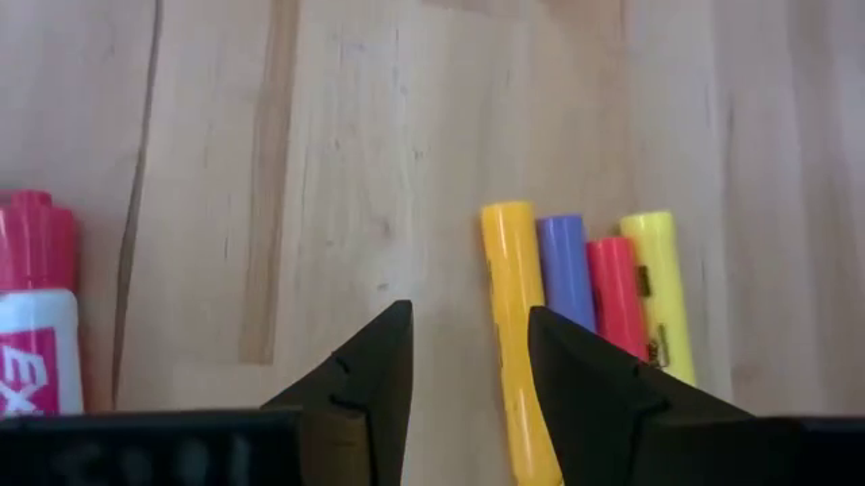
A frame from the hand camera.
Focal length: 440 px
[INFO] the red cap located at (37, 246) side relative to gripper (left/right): left
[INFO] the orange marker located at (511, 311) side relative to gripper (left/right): right
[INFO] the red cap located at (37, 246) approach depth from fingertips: 12 millimetres
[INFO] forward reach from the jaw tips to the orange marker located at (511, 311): 33 millimetres
